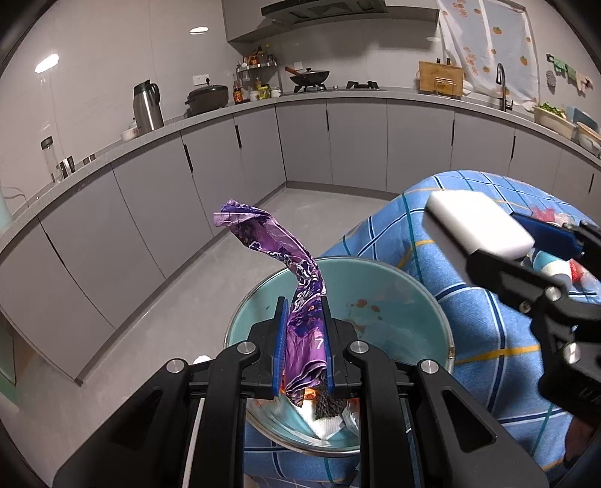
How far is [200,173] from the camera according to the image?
1.122 metres

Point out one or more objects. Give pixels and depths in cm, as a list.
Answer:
- teal bin (406, 300): 24.5 cm
- purple wrapper (281, 256): 17.8 cm

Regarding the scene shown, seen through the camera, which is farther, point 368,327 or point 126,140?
point 126,140

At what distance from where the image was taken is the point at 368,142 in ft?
4.505

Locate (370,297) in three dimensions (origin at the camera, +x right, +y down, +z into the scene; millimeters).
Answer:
(93, 68, 295)

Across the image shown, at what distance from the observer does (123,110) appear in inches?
38.44

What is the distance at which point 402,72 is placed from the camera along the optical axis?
4.388 feet

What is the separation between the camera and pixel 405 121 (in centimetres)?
117.1

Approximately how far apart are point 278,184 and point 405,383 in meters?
1.832

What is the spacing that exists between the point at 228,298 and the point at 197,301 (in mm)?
173

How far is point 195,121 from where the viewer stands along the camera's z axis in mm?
965

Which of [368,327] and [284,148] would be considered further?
[284,148]

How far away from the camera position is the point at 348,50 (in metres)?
1.405

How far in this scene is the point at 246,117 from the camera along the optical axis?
1300 millimetres

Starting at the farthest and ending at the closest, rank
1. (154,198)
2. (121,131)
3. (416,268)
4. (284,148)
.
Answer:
(284,148) → (121,131) → (154,198) → (416,268)

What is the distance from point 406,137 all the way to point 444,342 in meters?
1.412

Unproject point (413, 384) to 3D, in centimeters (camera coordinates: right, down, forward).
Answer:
(3.9, 4.7, 6.2)

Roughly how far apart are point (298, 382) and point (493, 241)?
11.0 centimetres
